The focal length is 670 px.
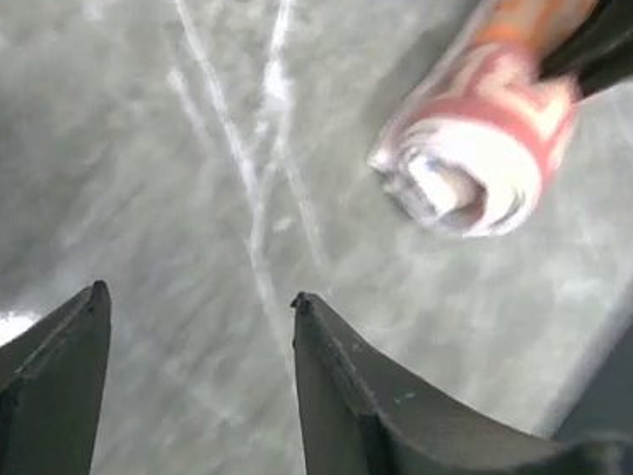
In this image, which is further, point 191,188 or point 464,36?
point 464,36

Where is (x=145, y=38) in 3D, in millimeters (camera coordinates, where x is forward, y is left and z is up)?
(228, 60, 70)

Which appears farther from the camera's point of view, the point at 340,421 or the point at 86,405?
the point at 86,405

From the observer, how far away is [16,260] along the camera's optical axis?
0.21m

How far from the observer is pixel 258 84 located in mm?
260

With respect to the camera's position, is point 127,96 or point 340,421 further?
point 127,96

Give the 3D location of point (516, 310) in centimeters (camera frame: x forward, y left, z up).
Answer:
(37.8, -10.6, -3.9)

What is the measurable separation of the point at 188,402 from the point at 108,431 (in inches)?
1.31

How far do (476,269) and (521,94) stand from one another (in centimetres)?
10.6

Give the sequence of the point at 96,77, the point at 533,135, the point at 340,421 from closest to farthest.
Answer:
the point at 340,421 → the point at 96,77 → the point at 533,135

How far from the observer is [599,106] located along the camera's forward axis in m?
0.41

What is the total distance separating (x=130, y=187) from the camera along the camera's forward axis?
231 millimetres

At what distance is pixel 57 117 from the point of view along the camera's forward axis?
0.694 feet

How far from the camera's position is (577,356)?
41.9 centimetres

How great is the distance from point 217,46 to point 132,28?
3.4cm

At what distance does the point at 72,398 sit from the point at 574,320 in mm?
359

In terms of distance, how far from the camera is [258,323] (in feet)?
0.89

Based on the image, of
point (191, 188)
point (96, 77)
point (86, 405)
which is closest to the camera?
point (86, 405)

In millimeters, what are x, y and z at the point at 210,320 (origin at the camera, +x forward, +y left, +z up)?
(258, 41, -32)

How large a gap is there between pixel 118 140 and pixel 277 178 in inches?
2.73

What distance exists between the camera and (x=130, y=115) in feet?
0.75

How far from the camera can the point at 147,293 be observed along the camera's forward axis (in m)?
0.24

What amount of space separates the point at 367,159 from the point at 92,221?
0.13 metres
